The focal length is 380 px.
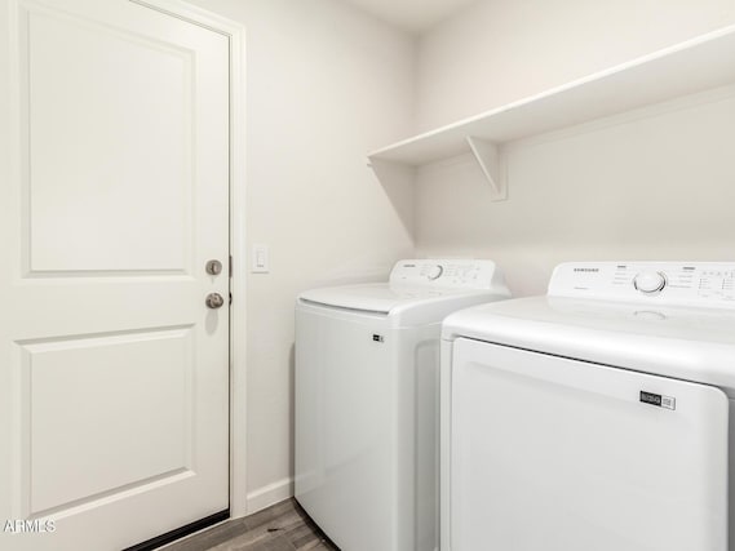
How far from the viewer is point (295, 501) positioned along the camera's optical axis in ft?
5.66

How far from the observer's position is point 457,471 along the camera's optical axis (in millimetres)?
991

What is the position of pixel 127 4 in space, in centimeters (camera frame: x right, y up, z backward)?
(-85, 96, -136)

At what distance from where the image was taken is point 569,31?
5.02ft

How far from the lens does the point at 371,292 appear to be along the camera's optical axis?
1550 mm

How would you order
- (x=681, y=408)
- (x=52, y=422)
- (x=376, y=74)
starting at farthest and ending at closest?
(x=376, y=74) → (x=52, y=422) → (x=681, y=408)

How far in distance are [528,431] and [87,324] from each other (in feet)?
4.61

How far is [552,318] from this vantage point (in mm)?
914

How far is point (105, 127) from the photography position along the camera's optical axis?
134cm

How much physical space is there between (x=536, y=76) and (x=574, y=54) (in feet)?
0.53

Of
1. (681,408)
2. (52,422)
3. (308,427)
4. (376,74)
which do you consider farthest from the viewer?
(376,74)

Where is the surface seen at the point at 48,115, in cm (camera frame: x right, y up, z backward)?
(-102, 51, -125)

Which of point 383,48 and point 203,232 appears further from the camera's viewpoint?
point 383,48

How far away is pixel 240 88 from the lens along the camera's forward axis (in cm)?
159

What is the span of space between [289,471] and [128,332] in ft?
3.06

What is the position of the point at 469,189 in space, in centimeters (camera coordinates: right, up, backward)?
(52, 44, -193)

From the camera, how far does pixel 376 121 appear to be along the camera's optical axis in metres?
2.05

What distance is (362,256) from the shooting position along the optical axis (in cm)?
199

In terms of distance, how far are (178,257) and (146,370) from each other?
0.44 m

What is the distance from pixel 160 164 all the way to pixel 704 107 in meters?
1.88

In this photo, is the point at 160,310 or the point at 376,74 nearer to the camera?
the point at 160,310

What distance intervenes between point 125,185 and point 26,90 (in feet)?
1.20

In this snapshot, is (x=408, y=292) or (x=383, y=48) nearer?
(x=408, y=292)
